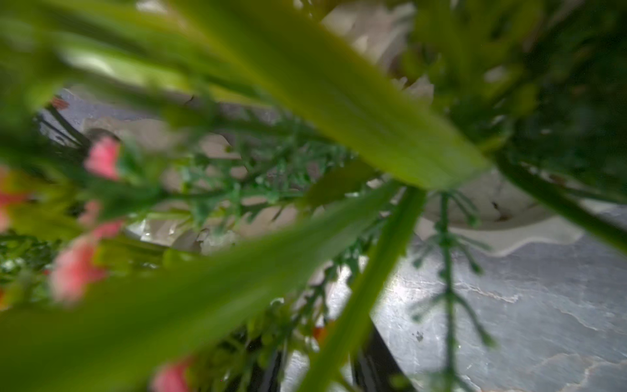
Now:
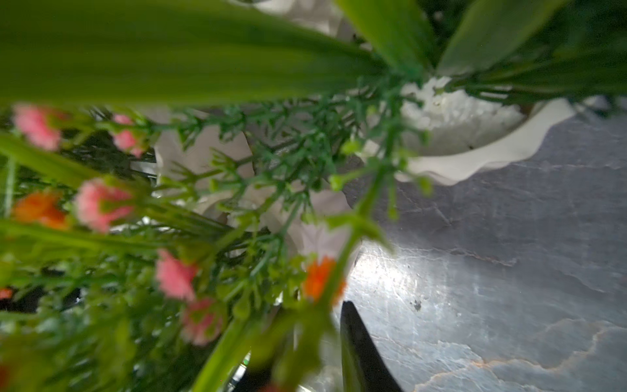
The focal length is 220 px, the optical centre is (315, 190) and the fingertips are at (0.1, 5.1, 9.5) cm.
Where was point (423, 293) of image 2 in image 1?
[426, 325]
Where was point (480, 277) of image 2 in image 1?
[482, 311]
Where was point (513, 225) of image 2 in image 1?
[517, 263]
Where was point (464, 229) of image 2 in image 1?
[469, 265]
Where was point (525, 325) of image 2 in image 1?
[523, 358]
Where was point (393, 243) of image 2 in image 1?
[397, 274]
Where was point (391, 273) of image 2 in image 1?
[394, 305]
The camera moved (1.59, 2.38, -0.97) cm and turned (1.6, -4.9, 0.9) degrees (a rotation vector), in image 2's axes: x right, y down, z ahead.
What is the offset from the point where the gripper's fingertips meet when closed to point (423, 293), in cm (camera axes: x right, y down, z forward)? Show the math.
Match in image 1: (426, 325)
Lens distortion: small
Without the rotation = (426, 325) rotated by (-1.6, 4.9, -0.9) degrees = (455, 339)
Disparity in y = 339 - 293 = 46 px
Pixels from centre = 339 - 190 = 149 px
Depth = (focal length × move down - pixels from centre × move ahead) / disparity = (220 × 2.38 - 149 × (-0.97)) / 46 = (523.6 - (-144.53)) / 46 = 668.13 / 46 = 14.5 cm
Right of the camera ≈ 7.1 cm
Down from the camera ≈ 6.3 cm
Offset = (right, down, depth) - fingertips = (7.1, 6.3, 14.5) - (0.1, 5.1, 9.5) = (7.0, 1.2, 5.0) cm
Is that point where the fingertips would close? no
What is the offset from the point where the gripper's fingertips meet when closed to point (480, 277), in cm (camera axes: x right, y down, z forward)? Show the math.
Match in image 1: (482, 311)
Lens distortion: small
Without the rotation = (482, 311) rotated by (-1.6, 4.9, -0.9) degrees = (519, 326)
Disparity in y = 326 - 277 = 49 px
Pixels from centre = 326 - 190 = 136 px
Depth = (focal length × move down - pixels from centre × move ahead) / disparity = (220 × 2.38 - 136 × (-0.97)) / 49 = (523.6 - (-131.92)) / 49 = 655.52 / 49 = 13.4 cm
Right of the camera ≈ 10.1 cm
Down from the camera ≈ 4.9 cm
Offset = (right, down, depth) - fingertips = (10.1, 4.9, 13.4) - (0.1, 5.1, 9.5) = (10.0, -0.2, 3.9) cm
Is that point where the fingertips would close? no
